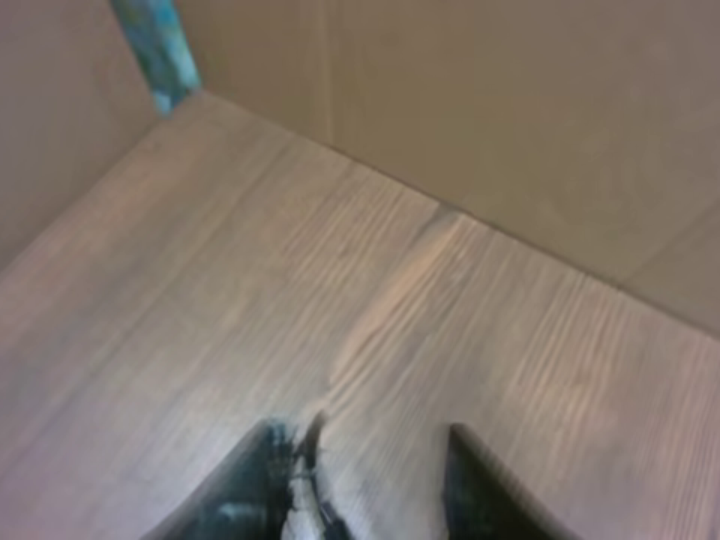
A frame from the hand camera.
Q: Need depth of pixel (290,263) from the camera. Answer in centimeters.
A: Looks like 55.2 cm.
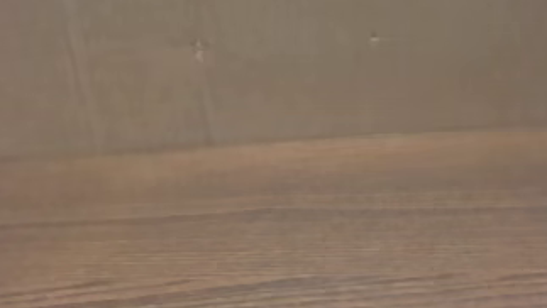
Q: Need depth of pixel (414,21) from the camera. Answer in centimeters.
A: Looks like 57.6 cm.
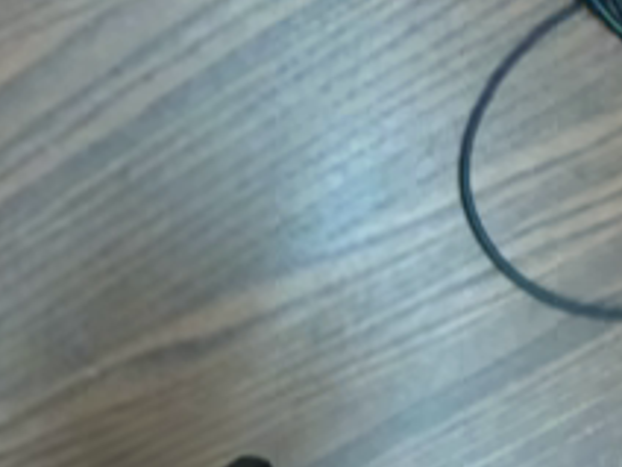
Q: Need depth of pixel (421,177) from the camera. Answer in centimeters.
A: Looks like 38.4 cm.
